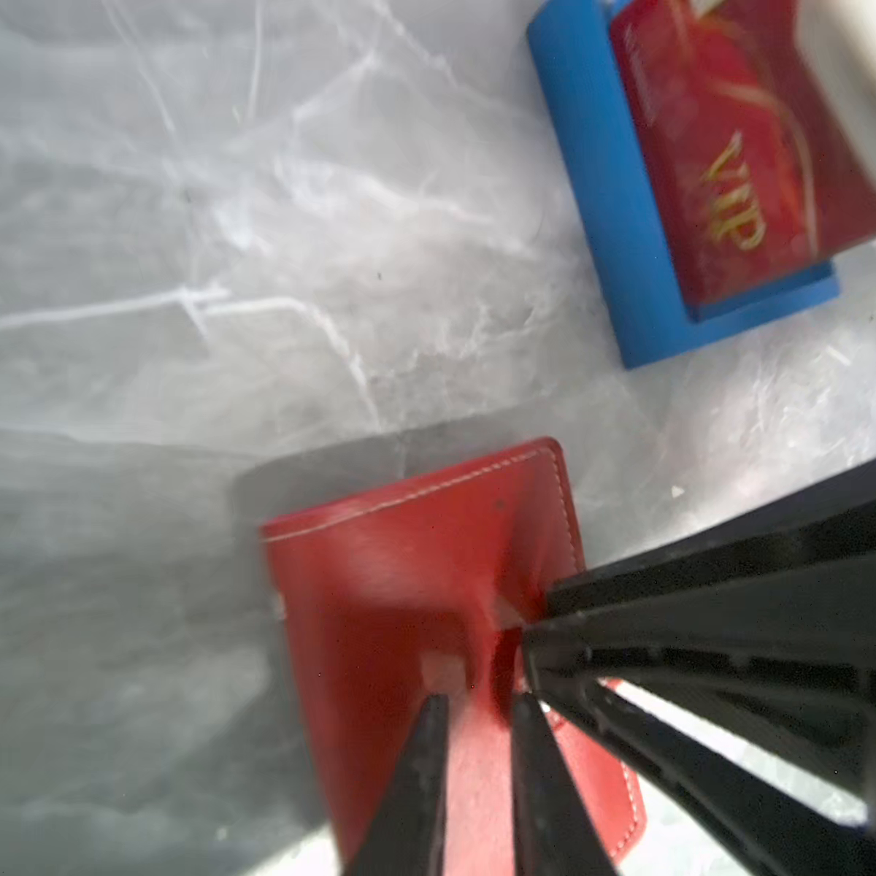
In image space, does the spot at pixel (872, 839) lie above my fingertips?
no
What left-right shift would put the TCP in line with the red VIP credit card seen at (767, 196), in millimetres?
right: 81 millimetres
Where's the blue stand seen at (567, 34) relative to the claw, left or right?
right
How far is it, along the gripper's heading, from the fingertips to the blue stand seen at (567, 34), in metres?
0.115 metres
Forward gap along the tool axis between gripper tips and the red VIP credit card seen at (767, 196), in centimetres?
8.9 centimetres
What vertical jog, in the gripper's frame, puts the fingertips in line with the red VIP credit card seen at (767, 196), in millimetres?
up: 84 millimetres
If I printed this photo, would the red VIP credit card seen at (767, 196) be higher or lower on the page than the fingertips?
higher
